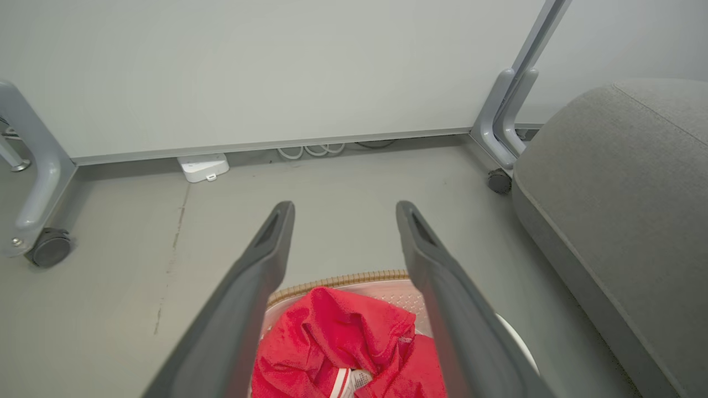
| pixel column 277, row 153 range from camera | 69 centimetres |
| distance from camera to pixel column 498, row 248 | 56 centimetres |
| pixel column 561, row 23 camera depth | 57 centimetres |
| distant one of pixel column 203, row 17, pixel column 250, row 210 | pixel column 250, row 210 |
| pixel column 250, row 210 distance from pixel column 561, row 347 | 62 centimetres |
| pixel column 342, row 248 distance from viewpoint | 52 centimetres |
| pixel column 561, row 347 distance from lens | 44 centimetres |
